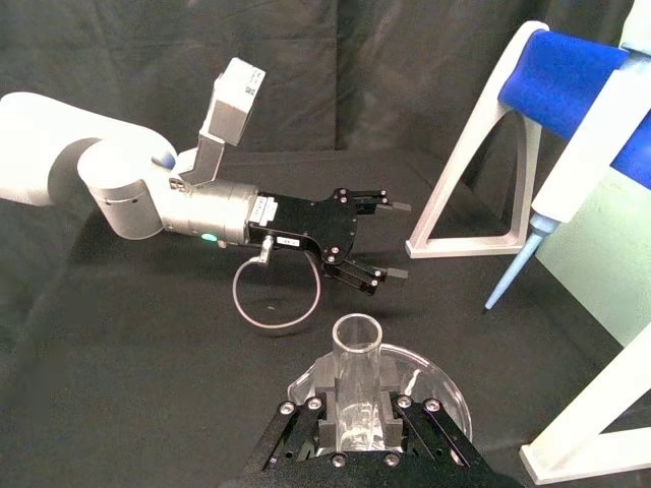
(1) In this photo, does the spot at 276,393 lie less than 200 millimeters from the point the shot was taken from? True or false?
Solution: false
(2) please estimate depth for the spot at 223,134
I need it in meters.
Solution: 0.274 meters.
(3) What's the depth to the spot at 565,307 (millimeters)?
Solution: It's 470 millimeters away.
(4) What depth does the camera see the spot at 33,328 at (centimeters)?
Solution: 39.9 centimeters or so.
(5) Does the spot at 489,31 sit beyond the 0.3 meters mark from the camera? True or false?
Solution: true
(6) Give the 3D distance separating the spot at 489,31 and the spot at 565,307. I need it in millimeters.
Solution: That's roughly 503 millimeters.
